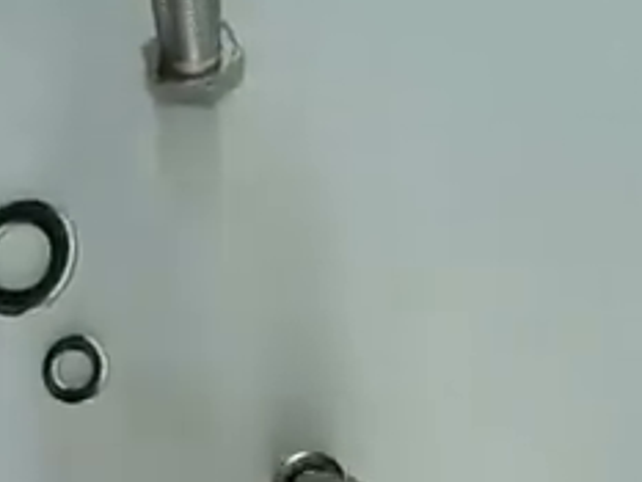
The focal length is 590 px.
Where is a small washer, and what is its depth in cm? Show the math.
Pixel: (73, 345)
Edge pixels: (74, 334), (74, 403)
Apparent span = 403 - 334 = 69 px
True span ≈ 1.9 cm
Depth = focal length · true span / apparent span = 590 · 1.9 / 69 = 16.2 cm
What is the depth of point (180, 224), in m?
0.163
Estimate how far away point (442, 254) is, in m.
0.165
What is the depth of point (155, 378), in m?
0.152
